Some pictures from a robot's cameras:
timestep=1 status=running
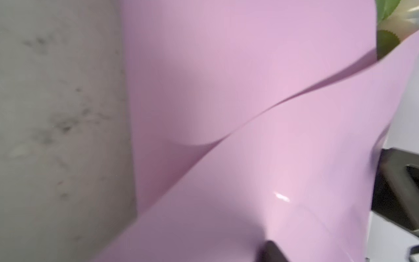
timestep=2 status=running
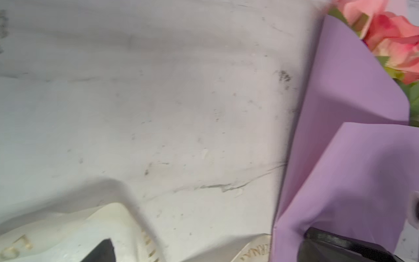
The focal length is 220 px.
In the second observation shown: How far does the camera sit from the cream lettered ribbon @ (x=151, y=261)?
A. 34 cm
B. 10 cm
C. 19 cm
C

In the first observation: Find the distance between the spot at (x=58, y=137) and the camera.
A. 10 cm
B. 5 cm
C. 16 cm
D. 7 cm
D

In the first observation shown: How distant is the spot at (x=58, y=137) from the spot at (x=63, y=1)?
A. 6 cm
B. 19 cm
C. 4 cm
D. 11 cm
C

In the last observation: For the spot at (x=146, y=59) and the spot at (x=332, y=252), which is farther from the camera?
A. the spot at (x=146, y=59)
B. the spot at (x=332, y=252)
B

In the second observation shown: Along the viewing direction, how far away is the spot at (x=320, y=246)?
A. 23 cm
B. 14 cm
A

